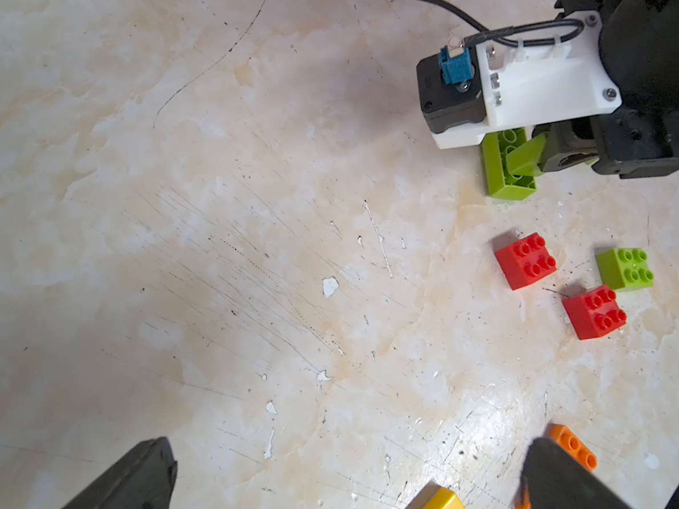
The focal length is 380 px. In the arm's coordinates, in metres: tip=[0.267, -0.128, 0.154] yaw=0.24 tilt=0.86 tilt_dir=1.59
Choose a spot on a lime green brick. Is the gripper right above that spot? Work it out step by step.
Lime green brick: pixel (509, 152)
Going straight down, the gripper lands at: (281, 428)
Offset right in the image ≈ 0.169 m
Offset up in the image ≈ 0.188 m
Image right, in the arm's axes = (cos(yaw), sin(yaw)) = (cos(0.24), sin(0.24)) = (0.971, 0.238)
Image up, in the arm's axes = (-sin(yaw), cos(yaw)) = (-0.238, 0.971)
Move = offset right * image right + offset up * image up = 0.169 * (0.971, 0.238) + 0.188 * (-0.238, 0.971) = (0.119, 0.223) m
Goal = tip + move = (0.267, -0.128) + (0.119, 0.223) = (0.386, 0.095) m
Distance to move = sqrt(0.119^2 + 0.223^2) = 0.253 m
Lined up (within 0.02 m)? 0.253 >= 0.02, so no
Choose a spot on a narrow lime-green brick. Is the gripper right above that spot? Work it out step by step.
Narrow lime-green brick: pixel (623, 264)
Going straight down, the gripper lands at: (281, 428)
Offset right in the image ≈ 0.273 m
Offset up in the image ≈ 0.113 m
Image right, in the arm's axes = (cos(yaw), sin(yaw)) = (cos(0.24), sin(0.24)) = (0.971, 0.238)
Image up, in the arm's axes = (-sin(yaw), cos(yaw)) = (-0.238, 0.971)
Move = offset right * image right + offset up * image up = 0.273 * (0.971, 0.238) + 0.113 * (-0.238, 0.971) = (0.238, 0.175) m
Goal = tip + move = (0.267, -0.128) + (0.238, 0.175) = (0.505, 0.047) m
Distance to move = sqrt(0.238^2 + 0.175^2) = 0.295 m
Lined up (within 0.02 m)? 0.295 >= 0.02, so no
